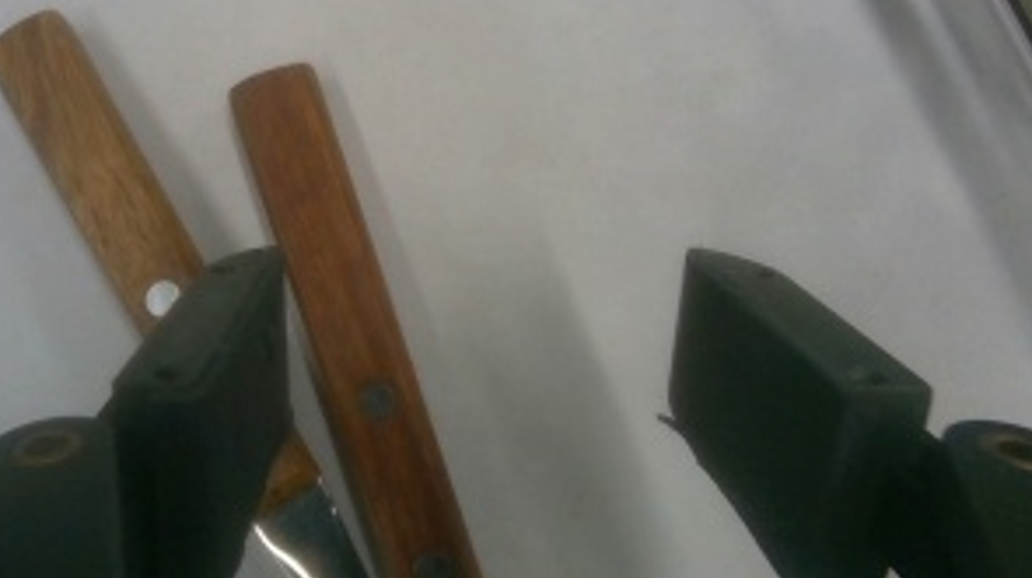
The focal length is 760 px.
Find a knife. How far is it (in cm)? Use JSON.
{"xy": [369, 390], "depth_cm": 12.2}
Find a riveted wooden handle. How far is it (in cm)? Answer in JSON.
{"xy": [40, 64], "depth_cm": 13.7}
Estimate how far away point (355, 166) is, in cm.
14.3
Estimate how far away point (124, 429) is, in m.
0.067
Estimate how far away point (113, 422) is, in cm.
6.7
